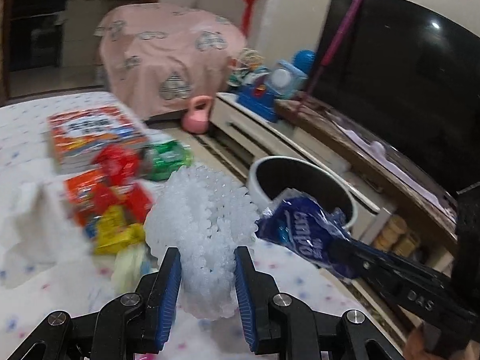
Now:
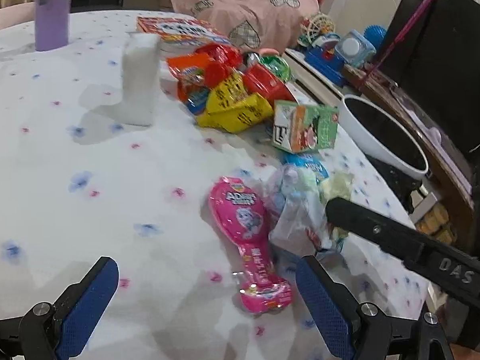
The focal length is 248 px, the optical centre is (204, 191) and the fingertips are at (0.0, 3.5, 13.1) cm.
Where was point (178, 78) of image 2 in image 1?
[75, 203]
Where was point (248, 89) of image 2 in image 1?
[130, 214]
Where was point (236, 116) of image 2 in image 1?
[120, 245]
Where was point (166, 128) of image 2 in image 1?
[68, 264]
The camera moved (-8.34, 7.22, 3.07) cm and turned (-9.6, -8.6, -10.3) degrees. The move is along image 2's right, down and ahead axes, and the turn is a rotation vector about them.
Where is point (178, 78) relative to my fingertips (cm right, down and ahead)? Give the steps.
Same point in image 1: (75, 203)
Lens distortion: too large to triangulate
Depth by eye ≈ 25.7 cm
Right of the camera ≈ -2.9 cm
Down from the camera ≈ -12.6 cm
Offset = (right, down, depth) − fingertips = (-2.9, -12.6, 25.7) − (0.0, 3.5, 13.1) = (-2.9, -16.1, 12.6) cm
Between the fingers? no
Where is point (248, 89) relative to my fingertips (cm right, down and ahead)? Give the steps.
Same point in image 1: (130, 214)
Lens distortion: too large to triangulate
Depth by eye ≈ 23.3 cm
Right of the camera ≈ 4.4 cm
Down from the camera ≈ -10.2 cm
Offset = (right, down, depth) − fingertips = (4.4, -10.2, 23.3) − (0.0, 3.5, 13.1) = (4.4, -13.7, 10.2) cm
Between the fingers? no
